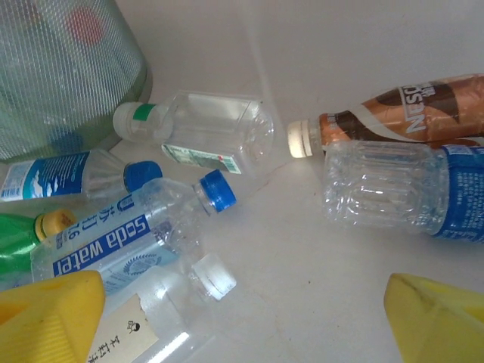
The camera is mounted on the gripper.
Operator: For the next grasp on the green bottle near (23, 232), shift left or shift right?
(1) left
(2) right
Robot: (1)
Operator: With depth held fixed, what translation aligns the gripper with the brown bottle near (437, 113)?
(1) left: 13.4 cm / down: 2.3 cm
(2) right: 13.4 cm / up: 2.3 cm
(3) right: 13.4 cm / down: 2.3 cm
(4) left: 13.4 cm / up: 2.3 cm
Robot: (2)
Operator: What forward advance puts the fingertips level with the brown bottle near (437, 113)?
(1) 7.5 cm
(2) 13.6 cm
Robot: (2)
Operator: Which of the white cap near (217, 280) and the white bottle near (202, 130) has the smaller distance to the fingertips?
(1) the white bottle
(2) the white cap
Robot: (2)
Operator: How far forward is the green bottle near (23, 232), measured from the fingertips along where the gripper points?
(1) 20.5 cm
(2) 13.2 cm
(3) 8.6 cm
Robot: (2)
